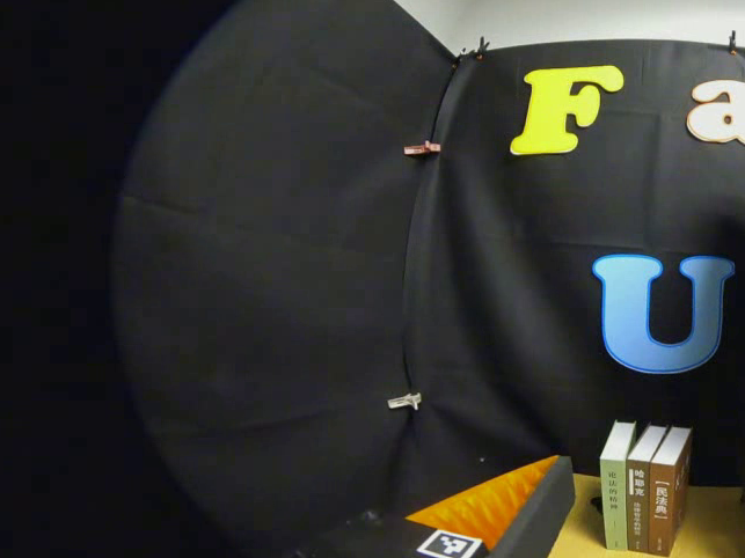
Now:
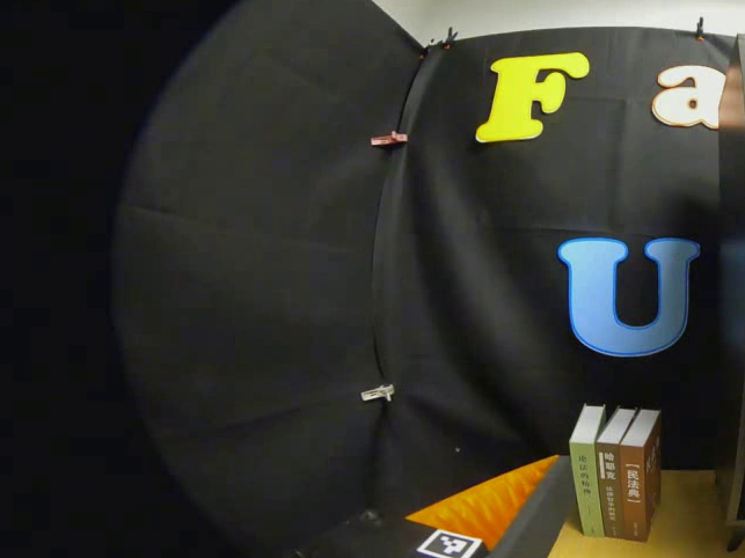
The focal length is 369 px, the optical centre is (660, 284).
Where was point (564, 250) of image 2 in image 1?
[599, 266]
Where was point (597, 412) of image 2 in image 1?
[628, 429]
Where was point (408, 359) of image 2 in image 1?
[437, 369]
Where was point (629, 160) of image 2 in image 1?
[664, 176]
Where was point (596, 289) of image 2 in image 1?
[629, 306]
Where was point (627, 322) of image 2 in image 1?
[660, 339]
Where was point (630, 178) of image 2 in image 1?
[665, 195]
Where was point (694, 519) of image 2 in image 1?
[720, 535]
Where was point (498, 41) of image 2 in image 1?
[531, 52]
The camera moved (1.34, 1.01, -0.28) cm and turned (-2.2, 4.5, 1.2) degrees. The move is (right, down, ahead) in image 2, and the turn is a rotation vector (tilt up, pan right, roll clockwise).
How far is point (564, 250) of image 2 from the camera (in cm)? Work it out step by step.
Match in image 1: (599, 266)
Lens distortion: small
Corrected for the turn = (599, 266) rotated by (2.2, -4.5, -1.2) degrees = (568, 253)
Parallax in x = 568 − 564 = 4 px, too small to triangulate
Depth by eye ≈ 79.8 cm
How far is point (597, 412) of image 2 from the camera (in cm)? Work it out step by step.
Match in image 1: (628, 429)
Lens distortion: too large to triangulate
Depth by eye ≈ 61.8 cm
